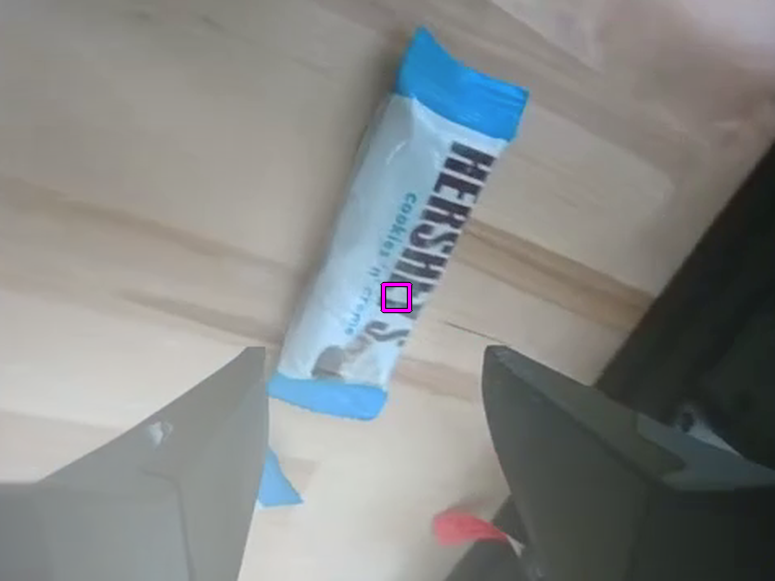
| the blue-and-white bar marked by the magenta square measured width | 2.9 cm. |
